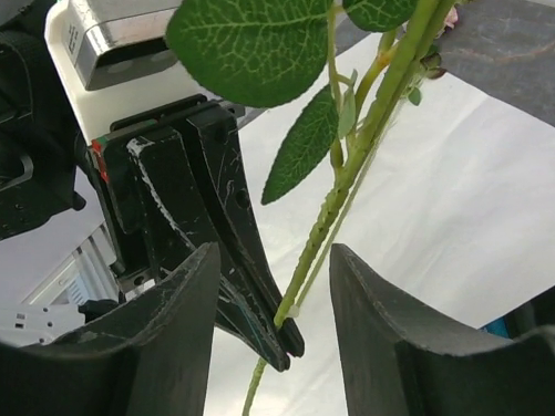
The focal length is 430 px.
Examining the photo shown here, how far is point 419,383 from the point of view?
0.056 metres

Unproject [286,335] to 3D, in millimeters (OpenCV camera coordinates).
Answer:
(4, 60, 206)

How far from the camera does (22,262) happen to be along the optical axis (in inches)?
30.16

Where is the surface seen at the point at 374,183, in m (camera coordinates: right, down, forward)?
(0.133, -0.034, 0.590)

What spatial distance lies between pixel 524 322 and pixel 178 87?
356 millimetres

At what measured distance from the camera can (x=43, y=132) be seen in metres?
0.245

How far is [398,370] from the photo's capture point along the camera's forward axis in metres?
0.065

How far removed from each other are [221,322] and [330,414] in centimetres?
28.9

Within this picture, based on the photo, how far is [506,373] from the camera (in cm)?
4.1

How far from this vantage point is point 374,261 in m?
0.532

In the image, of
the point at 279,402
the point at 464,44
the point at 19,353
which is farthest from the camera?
the point at 464,44

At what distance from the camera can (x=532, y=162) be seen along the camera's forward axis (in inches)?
17.88

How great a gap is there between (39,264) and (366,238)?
596 millimetres

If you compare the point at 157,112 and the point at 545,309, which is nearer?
the point at 157,112

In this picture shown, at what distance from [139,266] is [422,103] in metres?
0.510

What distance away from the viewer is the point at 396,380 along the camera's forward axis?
0.066 meters

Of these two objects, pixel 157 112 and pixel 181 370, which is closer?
pixel 181 370

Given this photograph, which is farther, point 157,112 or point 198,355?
point 157,112

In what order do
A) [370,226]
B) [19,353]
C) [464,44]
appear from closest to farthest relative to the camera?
[19,353] < [370,226] < [464,44]

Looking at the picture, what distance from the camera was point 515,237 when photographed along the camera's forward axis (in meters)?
0.413

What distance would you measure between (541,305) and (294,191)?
0.353m

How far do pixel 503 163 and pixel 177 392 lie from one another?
48.2 cm

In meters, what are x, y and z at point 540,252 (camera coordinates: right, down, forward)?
(0.240, 0.041, 0.392)
